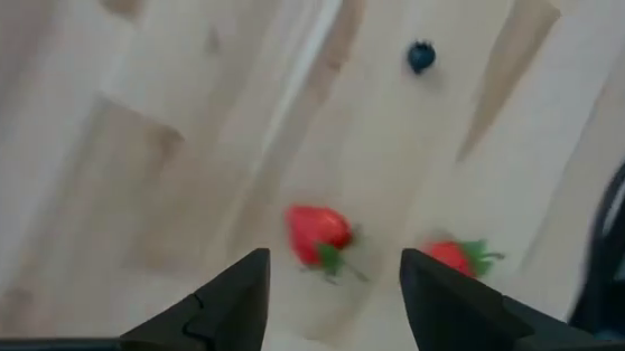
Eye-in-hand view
Operator: How wide do my fingers need to spread to hold the small dark berry?
Options: 5.1 centimeters | 1.7 centimeters | 2.9 centimeters | 8.8 centimeters
Robot: 1.7 centimeters
Operator: What's the depth of the small dark berry in this frame?
Options: 5.8 centimeters | 8.9 centimeters | 21.5 centimeters | 13.8 centimeters
Robot: 21.5 centimeters
